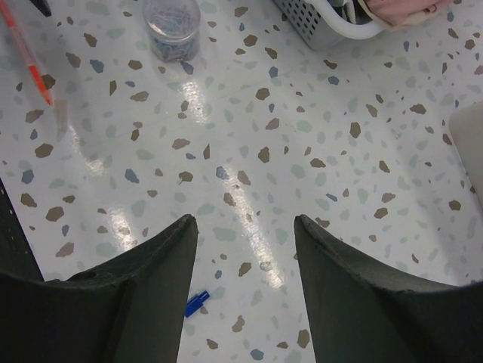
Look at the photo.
How distant is the basket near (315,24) from the gripper fingertips (cm)? 27.6 cm.
Is the orange pen left or right of the gripper, and by how much (cm)? Left by 24.2 cm.
Estimate the camera's range to the orange pen. In cm, please. 32.7 cm.
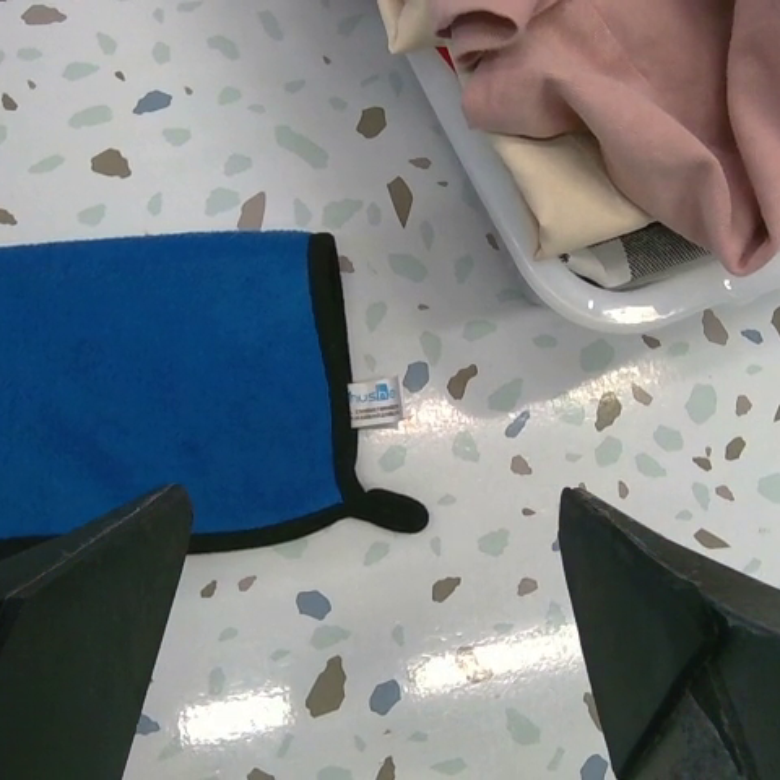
How distant is the small white tag from the gripper fingertips (cm)? 14.5 cm.
Is the blue cloth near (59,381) left or right of the gripper, and by how much (cm)? Left by 14.6 cm.
Estimate the camera's range to the blue cloth. In cm, please. 28.0 cm.
